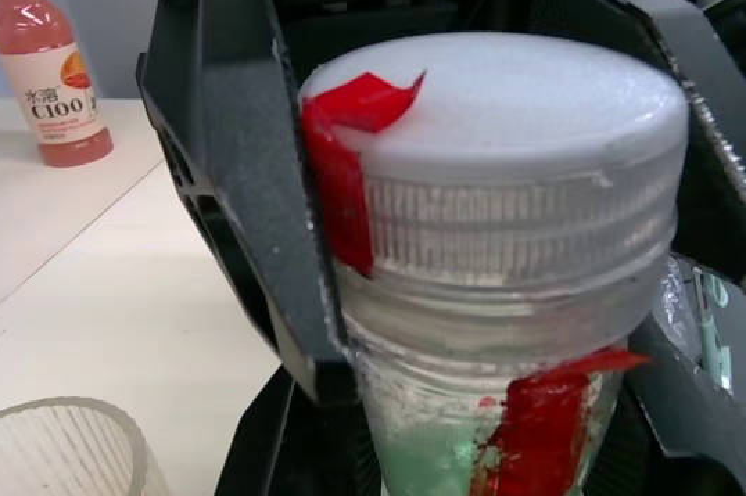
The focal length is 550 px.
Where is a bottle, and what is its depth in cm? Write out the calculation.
Position in the image: (29, 32)
Opposite edges: (1, 57), (70, 28)
Size in the image = sqrt((70 - 1)^2 + (57 - 28)^2) = 75 px
Physical size: about 6.1 cm
Distance = focal length * physical size / size in the image = 550 * 6.1 / 75 = 44.7 cm
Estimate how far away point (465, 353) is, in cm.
5.2
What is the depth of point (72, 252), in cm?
39.3
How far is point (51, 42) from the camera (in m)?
0.475
